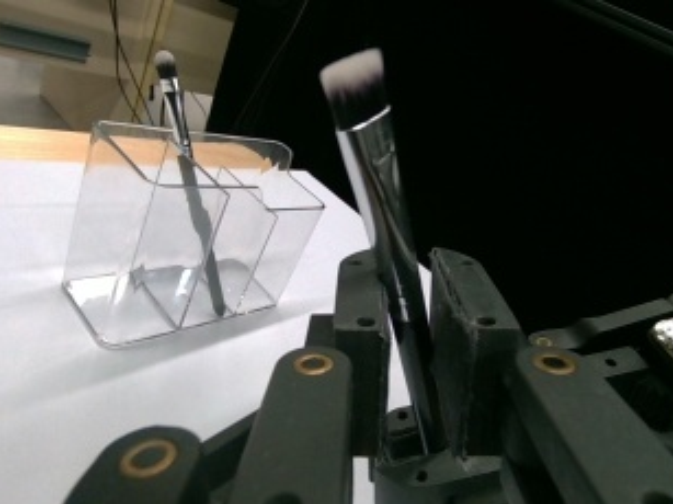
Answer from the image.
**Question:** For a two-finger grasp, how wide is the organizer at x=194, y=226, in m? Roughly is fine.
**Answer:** Just about 0.13 m.

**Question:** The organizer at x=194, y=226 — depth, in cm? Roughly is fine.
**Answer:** I'd say 23 cm.

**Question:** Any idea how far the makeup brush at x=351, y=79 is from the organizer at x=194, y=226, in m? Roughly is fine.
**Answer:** Around 0.18 m.

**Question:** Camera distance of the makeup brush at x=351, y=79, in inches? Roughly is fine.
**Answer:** Around 3 in.

